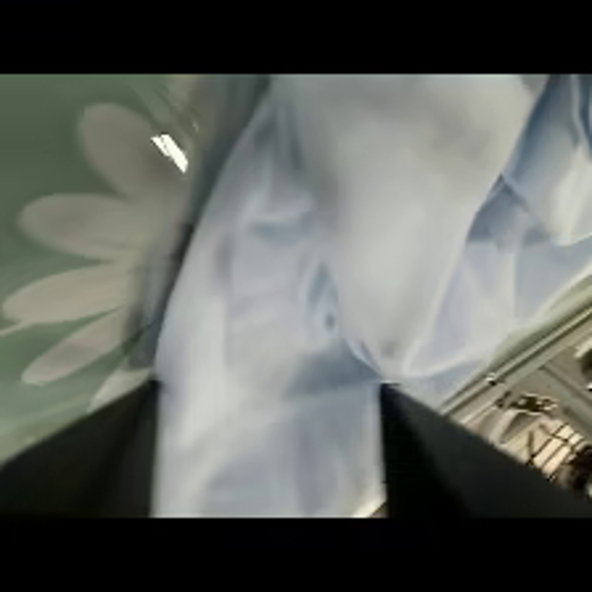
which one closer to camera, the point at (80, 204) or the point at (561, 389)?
the point at (80, 204)

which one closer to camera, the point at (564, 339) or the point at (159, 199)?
the point at (159, 199)

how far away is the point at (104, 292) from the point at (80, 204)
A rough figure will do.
25 mm

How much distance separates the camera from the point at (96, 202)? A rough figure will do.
126 mm

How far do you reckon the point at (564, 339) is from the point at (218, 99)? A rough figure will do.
374 mm

